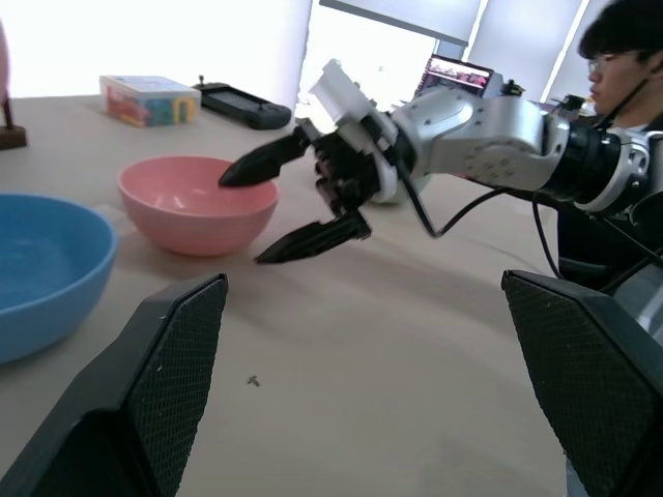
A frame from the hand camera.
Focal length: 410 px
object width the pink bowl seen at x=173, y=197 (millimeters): 113
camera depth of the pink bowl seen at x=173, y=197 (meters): 0.39
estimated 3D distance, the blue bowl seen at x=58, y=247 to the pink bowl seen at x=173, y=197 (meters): 0.13
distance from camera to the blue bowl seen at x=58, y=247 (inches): 11
